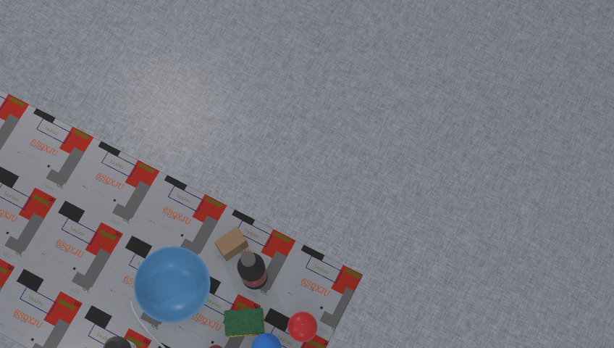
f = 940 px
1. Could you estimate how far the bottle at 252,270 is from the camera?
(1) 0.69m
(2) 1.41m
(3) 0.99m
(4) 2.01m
4
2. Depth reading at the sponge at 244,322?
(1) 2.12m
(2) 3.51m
1
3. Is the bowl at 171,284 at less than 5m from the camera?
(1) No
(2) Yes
2
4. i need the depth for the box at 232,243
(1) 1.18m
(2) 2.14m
2
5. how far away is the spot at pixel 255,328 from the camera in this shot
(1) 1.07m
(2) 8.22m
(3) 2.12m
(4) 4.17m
3
